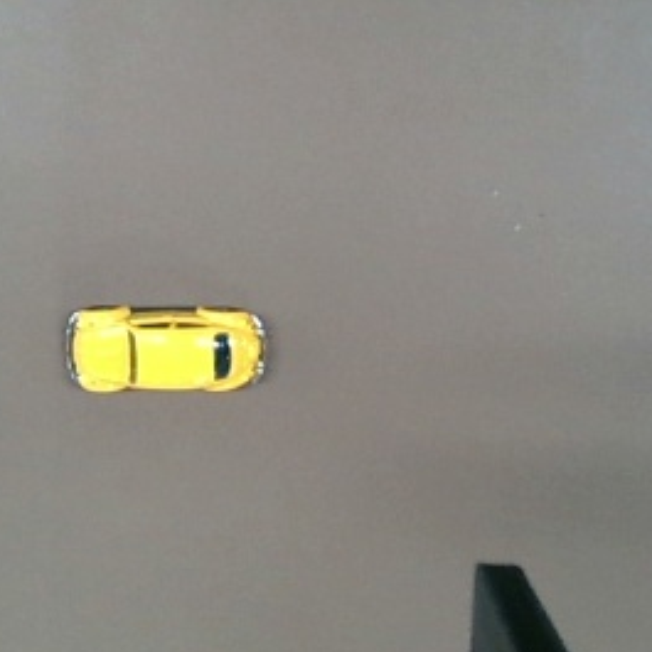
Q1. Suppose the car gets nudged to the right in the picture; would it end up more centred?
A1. Yes.

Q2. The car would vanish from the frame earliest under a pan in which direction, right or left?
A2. Right.

